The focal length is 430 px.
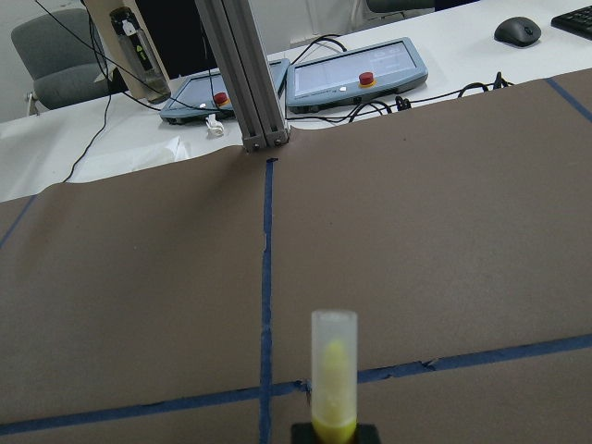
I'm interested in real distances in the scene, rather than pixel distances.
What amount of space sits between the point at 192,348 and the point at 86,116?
1050mm

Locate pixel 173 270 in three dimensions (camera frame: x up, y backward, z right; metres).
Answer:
(-0.056, -0.480, -0.139)

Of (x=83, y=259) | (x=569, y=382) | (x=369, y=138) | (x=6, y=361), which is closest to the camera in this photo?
(x=569, y=382)

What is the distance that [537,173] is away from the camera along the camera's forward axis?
0.461 metres

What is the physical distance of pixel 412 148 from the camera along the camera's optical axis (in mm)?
548

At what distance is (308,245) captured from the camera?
45.9 cm

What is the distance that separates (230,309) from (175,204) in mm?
217

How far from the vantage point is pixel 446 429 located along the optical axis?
0.955ft

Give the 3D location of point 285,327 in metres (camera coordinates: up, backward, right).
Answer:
(-0.097, -0.386, -0.011)

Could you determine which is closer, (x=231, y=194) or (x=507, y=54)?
(x=231, y=194)

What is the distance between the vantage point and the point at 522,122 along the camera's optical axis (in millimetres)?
536

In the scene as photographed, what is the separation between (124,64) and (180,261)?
84.8 cm

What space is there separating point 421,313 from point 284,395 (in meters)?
0.133

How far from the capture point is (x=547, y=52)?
86.5cm

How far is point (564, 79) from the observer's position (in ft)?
1.923

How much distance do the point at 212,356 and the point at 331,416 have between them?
0.265 metres

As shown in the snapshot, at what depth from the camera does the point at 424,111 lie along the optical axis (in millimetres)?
608

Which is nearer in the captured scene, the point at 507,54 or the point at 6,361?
the point at 6,361

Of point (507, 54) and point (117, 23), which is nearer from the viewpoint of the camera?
point (507, 54)

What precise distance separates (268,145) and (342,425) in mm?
520

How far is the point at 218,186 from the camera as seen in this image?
0.587 m

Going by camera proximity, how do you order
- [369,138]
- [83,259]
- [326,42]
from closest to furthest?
1. [83,259]
2. [369,138]
3. [326,42]

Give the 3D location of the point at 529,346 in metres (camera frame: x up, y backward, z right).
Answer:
(-0.095, -0.322, 0.175)
